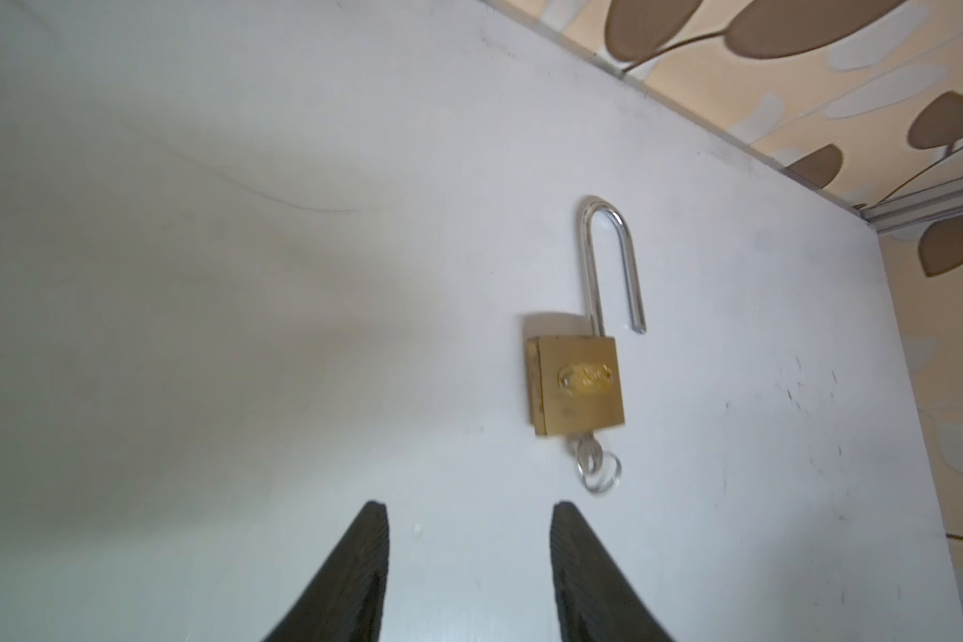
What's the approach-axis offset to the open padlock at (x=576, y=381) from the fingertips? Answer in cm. About 8.5 cm.
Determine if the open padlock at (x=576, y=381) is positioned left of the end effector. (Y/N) N.
